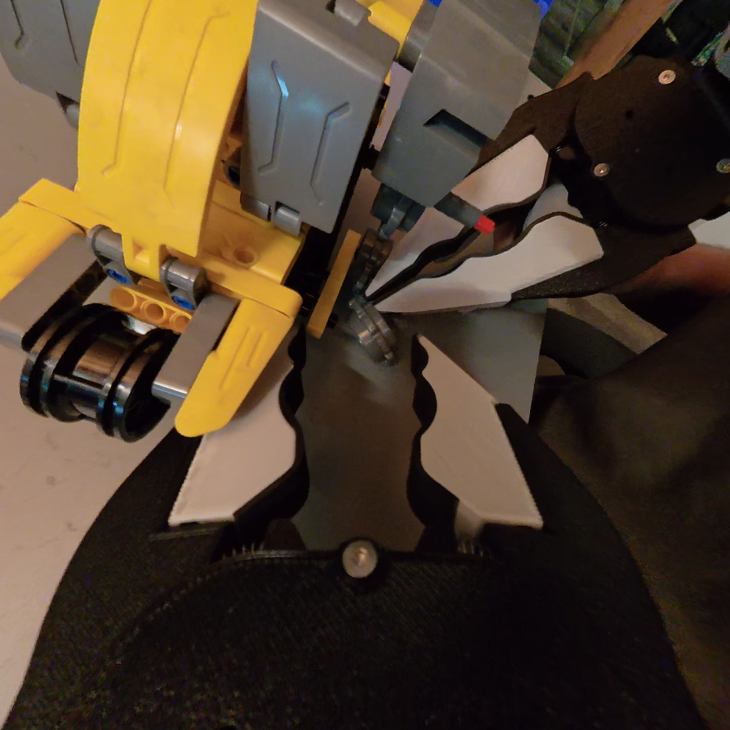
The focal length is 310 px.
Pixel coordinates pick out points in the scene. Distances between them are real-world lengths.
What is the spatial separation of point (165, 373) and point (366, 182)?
21.4 cm

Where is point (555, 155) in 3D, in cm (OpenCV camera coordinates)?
(8.5, -9.4, 13.7)

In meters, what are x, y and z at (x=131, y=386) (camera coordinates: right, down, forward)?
(-0.053, 0.005, 0.069)

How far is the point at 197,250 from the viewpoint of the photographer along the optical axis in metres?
0.064

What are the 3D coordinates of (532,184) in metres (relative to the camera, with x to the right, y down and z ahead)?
(0.074, -0.080, 0.136)

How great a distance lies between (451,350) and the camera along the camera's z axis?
201 millimetres

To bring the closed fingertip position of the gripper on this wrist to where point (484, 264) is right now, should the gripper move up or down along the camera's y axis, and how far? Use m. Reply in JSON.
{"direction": "up", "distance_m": 0.031}

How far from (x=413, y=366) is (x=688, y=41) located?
375.3 cm

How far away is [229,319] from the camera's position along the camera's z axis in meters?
0.082

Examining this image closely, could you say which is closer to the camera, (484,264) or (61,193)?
(61,193)

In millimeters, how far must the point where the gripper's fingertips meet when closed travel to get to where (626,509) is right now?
196

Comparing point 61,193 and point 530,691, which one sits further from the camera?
point 61,193

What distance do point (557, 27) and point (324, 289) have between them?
4.700 m

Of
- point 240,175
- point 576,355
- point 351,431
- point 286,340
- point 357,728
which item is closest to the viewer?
point 357,728

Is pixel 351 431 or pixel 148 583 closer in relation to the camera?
pixel 148 583

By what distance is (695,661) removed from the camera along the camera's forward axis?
0.140 metres

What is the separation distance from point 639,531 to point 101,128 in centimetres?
28.0

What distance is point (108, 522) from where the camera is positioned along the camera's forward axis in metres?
0.061

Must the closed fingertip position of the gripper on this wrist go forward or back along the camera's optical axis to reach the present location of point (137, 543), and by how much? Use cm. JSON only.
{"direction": "back", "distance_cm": 9.5}

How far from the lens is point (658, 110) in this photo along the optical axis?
12.5cm

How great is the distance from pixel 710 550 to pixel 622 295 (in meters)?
0.166

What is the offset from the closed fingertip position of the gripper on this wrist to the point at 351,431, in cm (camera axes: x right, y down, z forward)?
(-0.7, 4.9, 0.5)

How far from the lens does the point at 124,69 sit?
5.1 cm

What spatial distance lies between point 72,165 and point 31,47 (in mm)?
132

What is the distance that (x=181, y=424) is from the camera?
0.070m

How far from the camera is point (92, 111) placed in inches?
2.07

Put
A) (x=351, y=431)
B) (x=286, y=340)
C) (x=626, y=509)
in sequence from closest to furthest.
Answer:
(x=286, y=340) → (x=351, y=431) → (x=626, y=509)
